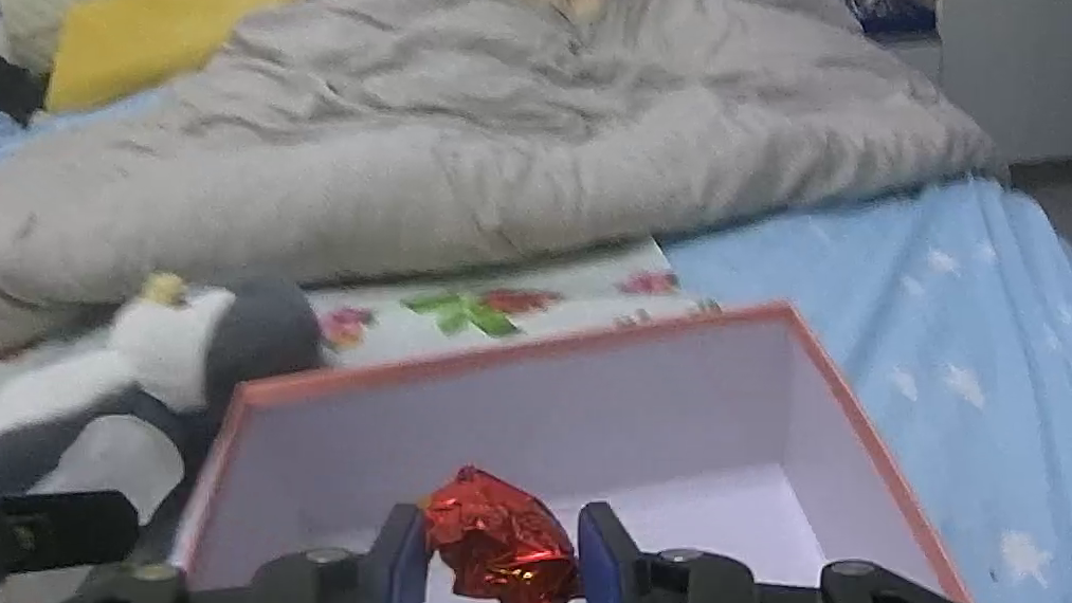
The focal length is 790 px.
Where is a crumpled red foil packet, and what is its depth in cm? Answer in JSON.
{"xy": [506, 545], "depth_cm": 16.8}
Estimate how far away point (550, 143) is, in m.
0.77
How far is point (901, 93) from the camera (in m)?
0.79
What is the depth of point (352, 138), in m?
0.73
